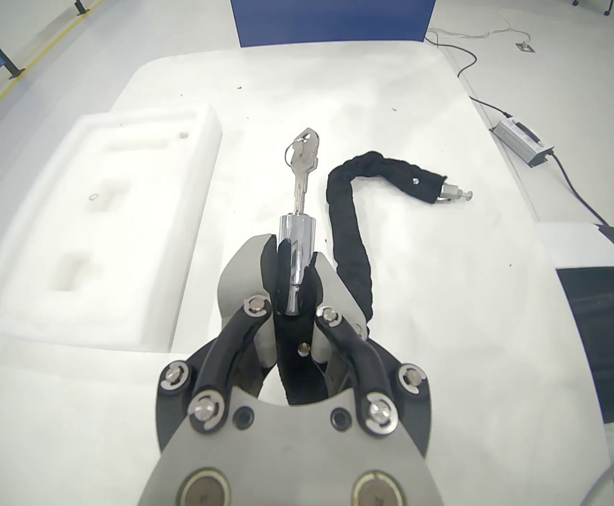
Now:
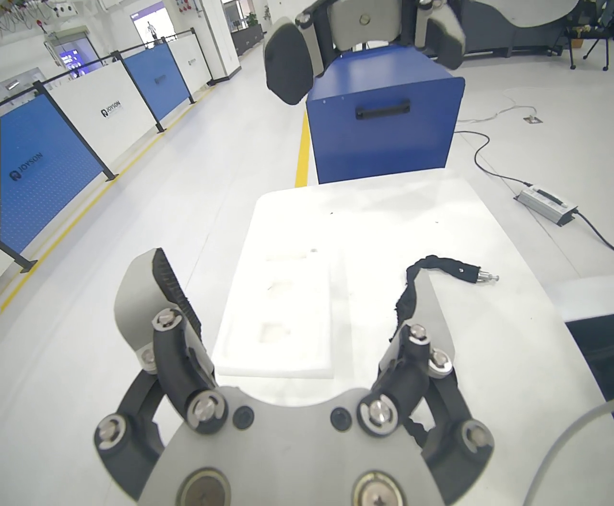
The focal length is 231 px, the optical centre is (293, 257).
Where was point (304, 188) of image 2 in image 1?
[212, 52]
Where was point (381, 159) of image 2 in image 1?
[333, 18]
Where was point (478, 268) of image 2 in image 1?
[443, 179]
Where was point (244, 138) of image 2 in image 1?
[185, 20]
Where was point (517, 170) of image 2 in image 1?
[499, 98]
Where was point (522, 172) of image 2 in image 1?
[504, 101]
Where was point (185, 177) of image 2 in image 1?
[103, 68]
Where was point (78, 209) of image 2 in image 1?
out of view
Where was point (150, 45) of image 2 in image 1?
out of view
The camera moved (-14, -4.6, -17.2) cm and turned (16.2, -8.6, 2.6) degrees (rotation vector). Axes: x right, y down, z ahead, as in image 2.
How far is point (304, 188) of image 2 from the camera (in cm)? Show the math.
Same point in image 1: (212, 52)
Lens distortion: too large to triangulate
Depth ≈ 72.9 cm
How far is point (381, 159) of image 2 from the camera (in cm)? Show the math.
Same point in image 1: (333, 18)
Lens distortion: too large to triangulate
Depth ≈ 71.0 cm
